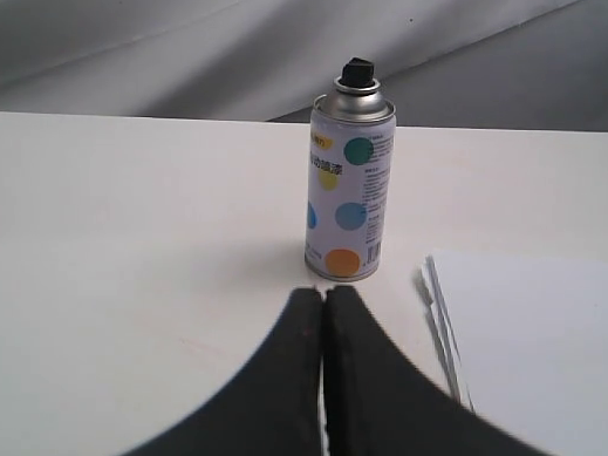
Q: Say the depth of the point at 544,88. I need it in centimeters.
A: That's 96 centimeters.
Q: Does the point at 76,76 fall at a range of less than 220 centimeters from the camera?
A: Yes.
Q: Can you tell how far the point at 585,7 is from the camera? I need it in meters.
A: I'd say 0.89 meters.
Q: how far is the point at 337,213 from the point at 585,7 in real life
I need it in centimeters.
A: 72 centimeters or so.
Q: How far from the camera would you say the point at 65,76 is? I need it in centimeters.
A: That's 91 centimeters.
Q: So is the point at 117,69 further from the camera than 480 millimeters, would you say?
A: Yes.
